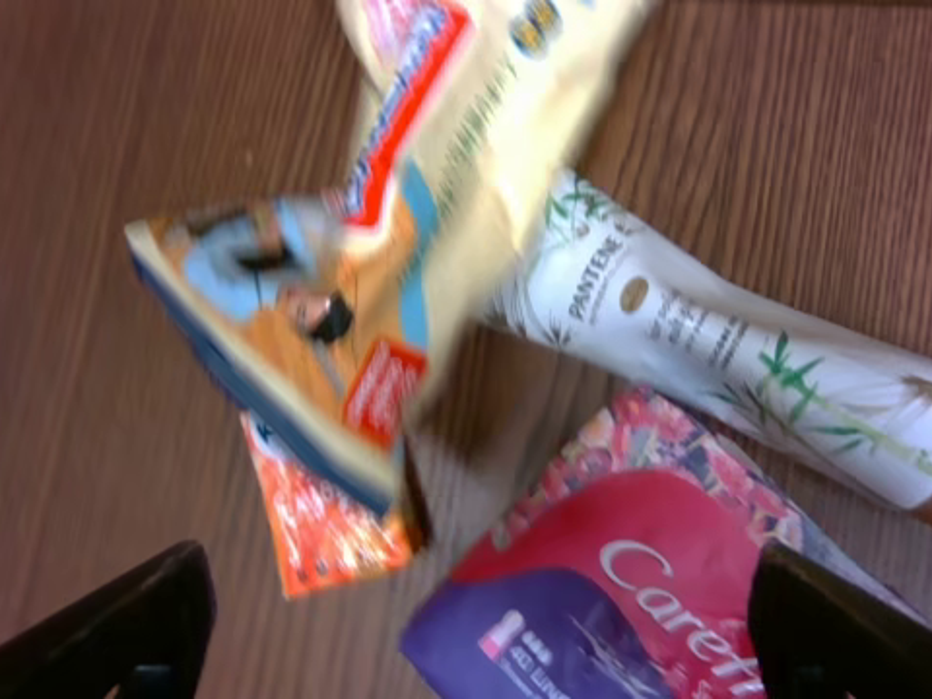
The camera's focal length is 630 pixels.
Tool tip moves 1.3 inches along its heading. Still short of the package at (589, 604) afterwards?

yes

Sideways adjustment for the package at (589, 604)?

0.032 metres to the right

